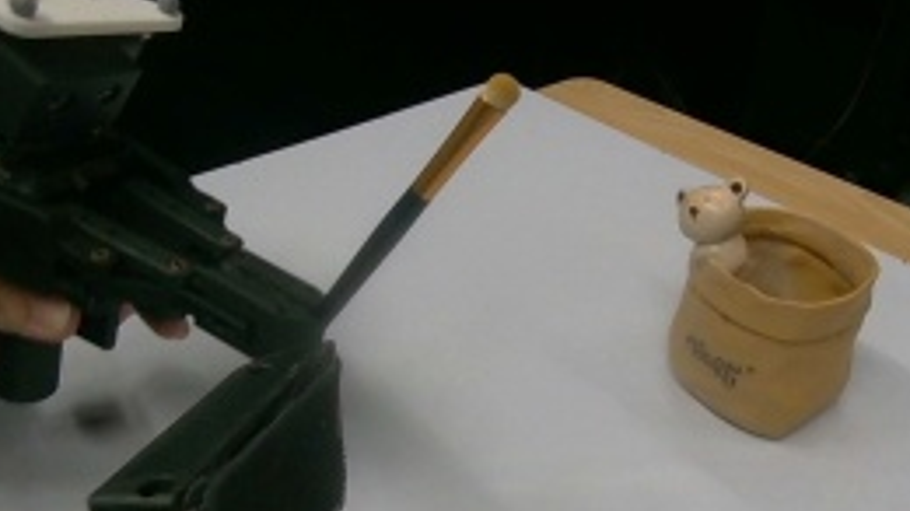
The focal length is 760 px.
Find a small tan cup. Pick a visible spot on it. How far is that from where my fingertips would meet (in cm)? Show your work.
Where the fingertips would meet: at (618, 397), depth ≈ 11.2 cm
Small tan cup: at (768, 320), depth ≈ 30.4 cm
Ahead = object depth - fingertip depth = 30.4 - 11.2 = 19.2 cm
Right of the fingertips ≈ 7.5 cm
Down from the fingertips ≈ -2.0 cm
Distance = √(ahead² + right² + down²) = √(19.2² + 7.5² + (-2.0)²) = 20.7 cm
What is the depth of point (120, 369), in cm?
39.1
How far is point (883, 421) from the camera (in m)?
0.352
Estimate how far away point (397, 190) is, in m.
0.527
